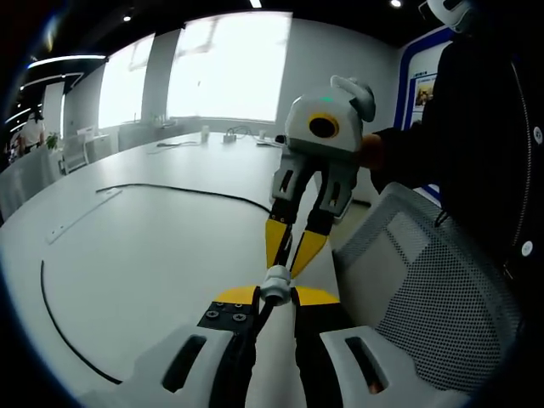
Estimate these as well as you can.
Which sits in front relative to the camera, the surface at 184,237 or the surface at 284,75?
the surface at 184,237
Looking at this photo, would you say the surface at 164,194 is nearer to the camera than the surface at 392,252?
no
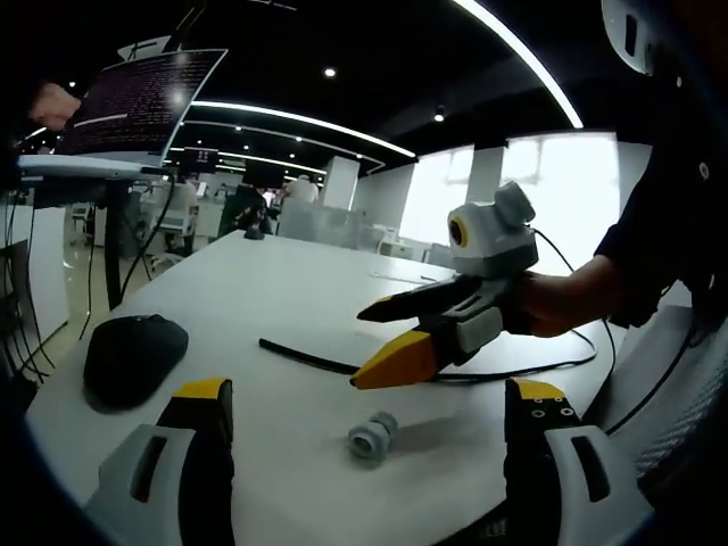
Which sits in front relative to the camera, the surface at 437,151 or the surface at 444,445?
the surface at 444,445
Looking at this photo, would you say the surface at 273,160 is nearer to the camera than the surface at 288,124?
no
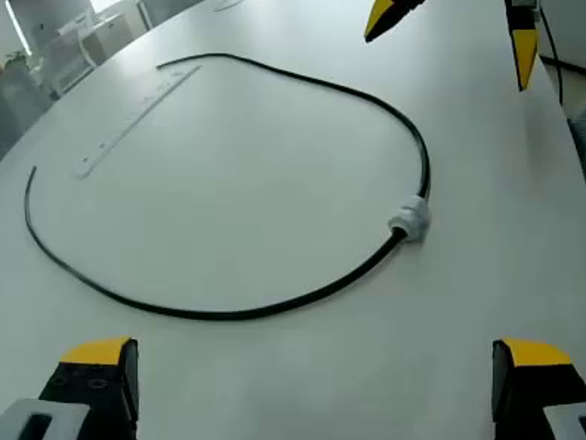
Which sits in front relative to the camera, the surface at 435,265 or the surface at 209,200?
the surface at 435,265
Looking at this photo, would you say the surface at 366,61 is nearer to the camera than the surface at 382,385?
no
